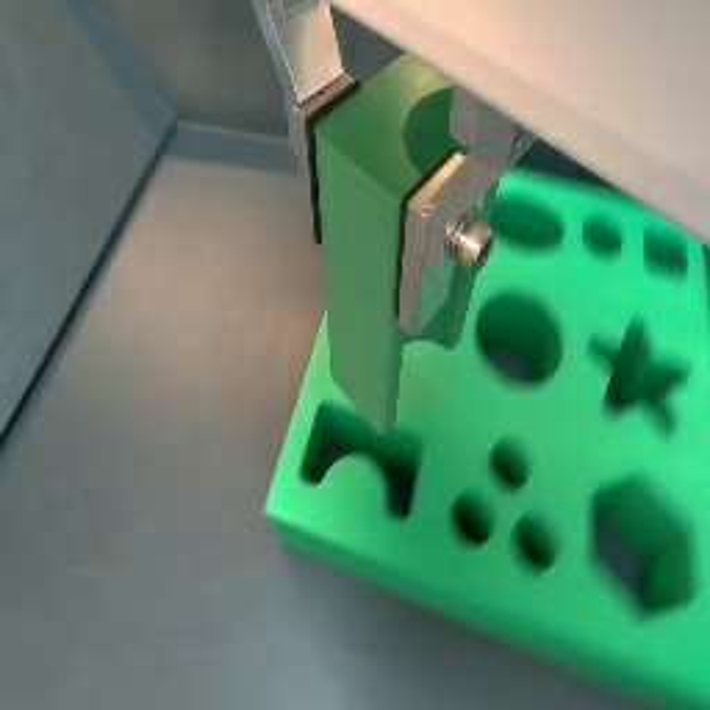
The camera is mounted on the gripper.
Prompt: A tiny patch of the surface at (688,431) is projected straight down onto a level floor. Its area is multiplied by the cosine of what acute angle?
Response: 1°

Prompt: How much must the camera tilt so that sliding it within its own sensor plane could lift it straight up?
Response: 58°

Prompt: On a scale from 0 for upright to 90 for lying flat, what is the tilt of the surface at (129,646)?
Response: 90°

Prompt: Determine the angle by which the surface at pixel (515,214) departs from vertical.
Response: 3°

